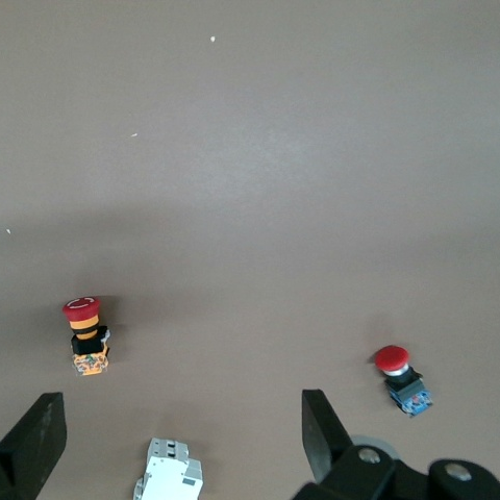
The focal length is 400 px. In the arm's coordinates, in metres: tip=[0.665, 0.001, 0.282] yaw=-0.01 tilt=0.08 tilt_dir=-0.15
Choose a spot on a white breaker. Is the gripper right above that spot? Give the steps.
White breaker: pixel (173, 476)
Spot straight below the gripper: (177, 273)
Error right in the picture ≈ -0.010 m
Error up in the picture ≈ -0.223 m
Picture right, in the arm's axes = (cos(yaw), sin(yaw)) = (cos(-0.01), sin(-0.01)) = (1.000, -0.010)
Picture up, in the arm's axes = (-sin(yaw), cos(yaw)) = (0.010, 1.000)
Move = error right × picture right + error up × picture up = -0.010 × (1.000, -0.010) + (-0.223) × (0.010, 1.000) = (-0.012, -0.223) m
Target = tip + move = (0.665, 0.001) + (-0.012, -0.223) = (0.653, -0.222) m
Length of the move = √((-0.012)² + (-0.223)²) = 0.223 m
Lined up (within 0.02 m)? 0.223 ≥ 0.02, so no
